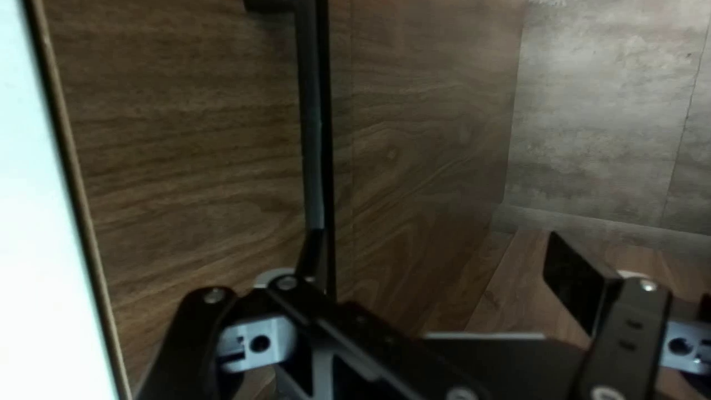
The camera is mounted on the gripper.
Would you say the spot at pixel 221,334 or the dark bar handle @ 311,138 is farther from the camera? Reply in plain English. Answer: Out of the spot at pixel 221,334 and the dark bar handle @ 311,138, the one further from the camera is the dark bar handle @ 311,138.
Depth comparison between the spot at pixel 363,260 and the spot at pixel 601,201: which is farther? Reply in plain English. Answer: Depth comparison of the spot at pixel 363,260 and the spot at pixel 601,201: the farther is the spot at pixel 601,201.
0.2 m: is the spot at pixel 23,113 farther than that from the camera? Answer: nope
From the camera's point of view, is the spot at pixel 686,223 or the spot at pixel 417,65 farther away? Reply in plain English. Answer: For the spot at pixel 417,65 versus the spot at pixel 686,223, the deeper object is the spot at pixel 686,223.
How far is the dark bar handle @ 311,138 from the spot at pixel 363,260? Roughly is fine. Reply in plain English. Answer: Measured point to point, the dark bar handle @ 311,138 and the spot at pixel 363,260 are 0.15 m apart.
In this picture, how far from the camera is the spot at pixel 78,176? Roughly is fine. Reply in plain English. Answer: The picture puts the spot at pixel 78,176 at a depth of 0.12 m.
